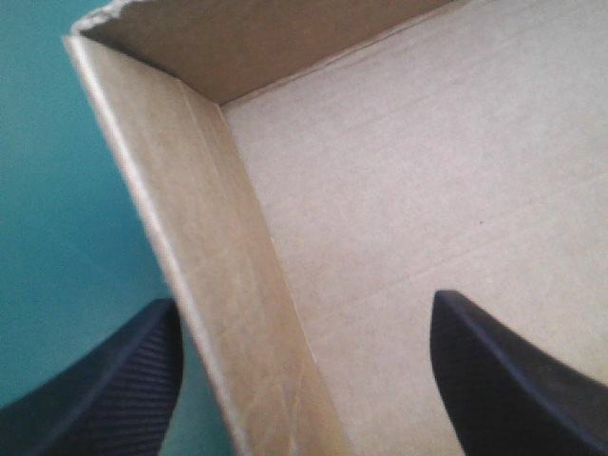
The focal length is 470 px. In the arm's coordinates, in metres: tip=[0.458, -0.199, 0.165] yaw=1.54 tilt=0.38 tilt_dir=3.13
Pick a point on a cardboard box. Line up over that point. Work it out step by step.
Cardboard box: at (334, 161)
Going straight down, the gripper lands at: (305, 280)
Error right in the picture ≈ 0.014 m
Error up in the picture ≈ 0.051 m
Picture right, in the arm's axes = (cos(yaw), sin(yaw)) = (cos(1.54), sin(1.54)) = (0.031, 1.000)
Picture up, in the arm's axes = (-sin(yaw), cos(yaw)) = (-1.000, 0.031)
Move = error right * picture right + error up * picture up = 0.014 * (0.031, 1.000) + 0.051 * (-1.000, 0.031) = (-0.051, 0.016) m
Goal = tip + move = (0.458, -0.199) + (-0.051, 0.016) = (0.407, -0.183) m
Length of the move = sqrt((-0.051)^2 + 0.016^2) = 0.053 m
Lined up before moving (within 0.02 m)? 0.053 >= 0.02, so no
